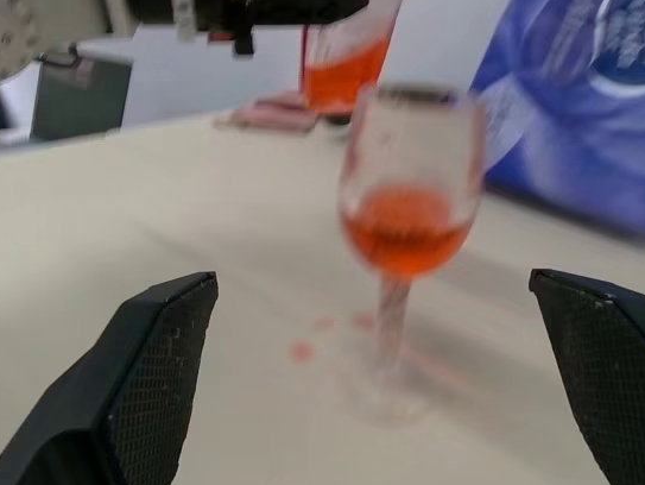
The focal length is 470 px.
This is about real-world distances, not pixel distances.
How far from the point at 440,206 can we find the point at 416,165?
24 millimetres

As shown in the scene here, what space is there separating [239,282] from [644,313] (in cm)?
33.6

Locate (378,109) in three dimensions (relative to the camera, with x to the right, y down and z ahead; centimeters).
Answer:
(2.6, -6.0, 21.2)

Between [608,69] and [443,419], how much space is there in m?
0.43

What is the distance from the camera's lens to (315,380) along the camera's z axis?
292 millimetres

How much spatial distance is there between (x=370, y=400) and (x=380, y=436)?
27mm

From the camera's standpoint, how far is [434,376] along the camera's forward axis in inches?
11.75

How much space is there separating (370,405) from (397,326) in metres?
0.05

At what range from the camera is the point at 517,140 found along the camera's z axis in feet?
1.75

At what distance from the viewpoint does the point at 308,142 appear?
75.8 centimetres

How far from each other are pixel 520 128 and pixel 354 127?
0.38 meters

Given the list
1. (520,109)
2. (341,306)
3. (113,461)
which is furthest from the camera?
(520,109)

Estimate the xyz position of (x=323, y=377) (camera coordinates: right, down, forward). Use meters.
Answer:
(0.001, 0.086, 0.296)

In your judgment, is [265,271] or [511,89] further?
[511,89]

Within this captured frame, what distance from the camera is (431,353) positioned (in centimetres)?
31.7

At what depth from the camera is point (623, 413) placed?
7.2 centimetres

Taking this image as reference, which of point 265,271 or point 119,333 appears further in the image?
point 265,271

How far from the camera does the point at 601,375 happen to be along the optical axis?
7.7 centimetres

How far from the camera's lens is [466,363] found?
1.017ft

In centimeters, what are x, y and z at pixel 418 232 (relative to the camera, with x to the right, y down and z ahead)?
(4.7, -0.5, 22.9)

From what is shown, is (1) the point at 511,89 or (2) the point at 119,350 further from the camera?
(1) the point at 511,89

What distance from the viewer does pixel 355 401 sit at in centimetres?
27.9

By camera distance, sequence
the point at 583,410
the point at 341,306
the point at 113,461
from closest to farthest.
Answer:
1. the point at 113,461
2. the point at 583,410
3. the point at 341,306
